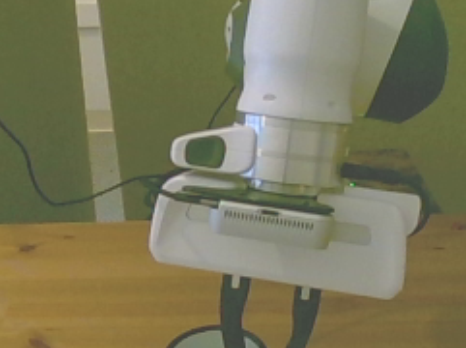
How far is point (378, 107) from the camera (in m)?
0.618
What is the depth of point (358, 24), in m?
0.522
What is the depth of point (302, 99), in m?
0.524
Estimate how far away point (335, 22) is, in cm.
51.1
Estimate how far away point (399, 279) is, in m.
0.559
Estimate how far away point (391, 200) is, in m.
0.550
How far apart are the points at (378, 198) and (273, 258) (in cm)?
8.9
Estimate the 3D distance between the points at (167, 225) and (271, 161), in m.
0.103
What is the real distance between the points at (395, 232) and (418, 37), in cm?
16.3
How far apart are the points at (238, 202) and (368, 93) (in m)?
0.143
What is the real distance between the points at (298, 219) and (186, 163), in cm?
9.4
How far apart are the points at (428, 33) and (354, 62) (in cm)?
10.0
